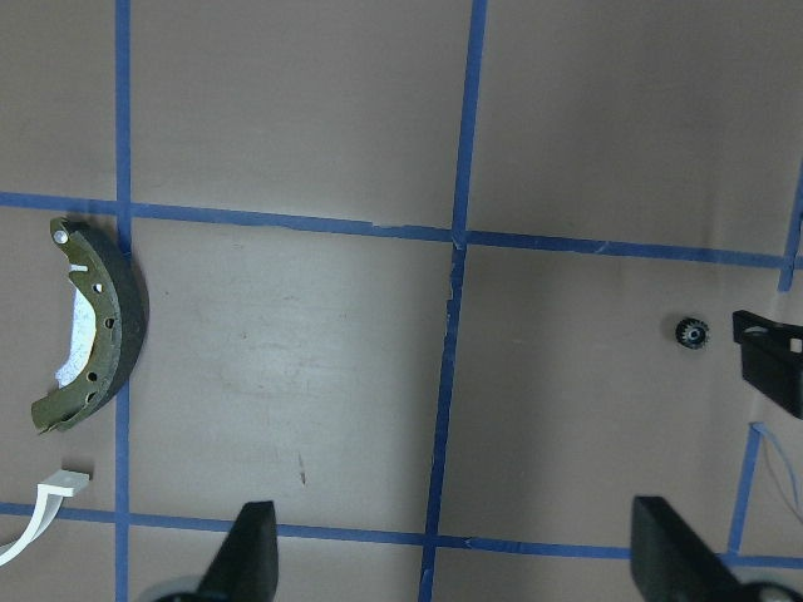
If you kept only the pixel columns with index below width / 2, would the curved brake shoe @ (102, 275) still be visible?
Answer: Yes
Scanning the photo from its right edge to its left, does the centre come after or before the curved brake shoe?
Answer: Before
